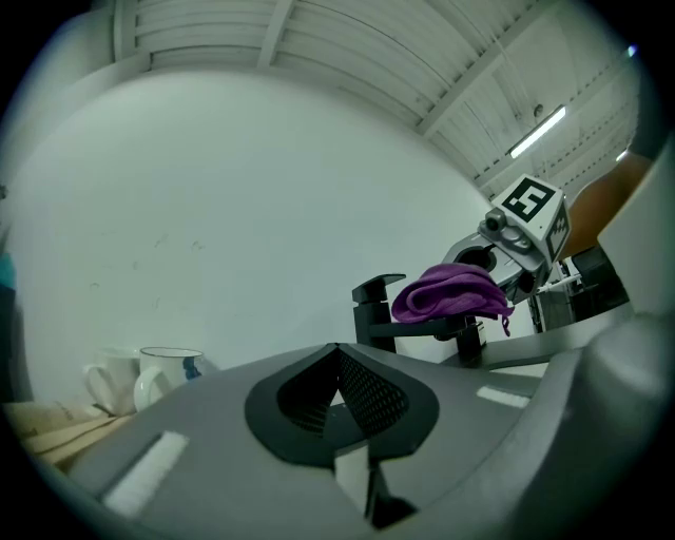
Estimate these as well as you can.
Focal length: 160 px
Range to the cloth near [448, 292]?
Options: 12.6cm | 6.5cm | 3.4cm | 1.7cm
12.6cm
Work out how far the faucet near [379, 307] is from the camera's viewpoint.
Options: 21.3cm | 12.2cm
21.3cm
distance from camera to the surface at [266, 278]?
Options: 23.9cm | 14.2cm
23.9cm
What is the distance between the cloth near [448, 292] and the surface at [259, 222], measured point to point?
Options: 44.8cm | 30.2cm
30.2cm
So which is further, the surface at [225, 198] or the surface at [426, 317]?
Options: the surface at [426, 317] | the surface at [225, 198]
the surface at [225, 198]
Find the distance between the surface at [349, 166] and the camera.
Options: 25.7cm | 46.3cm | 83.5cm
46.3cm
Please estimate how far the faucet near [379, 307] lies from the surface at [426, 317].
Options: 8.5cm | 17.6cm
8.5cm
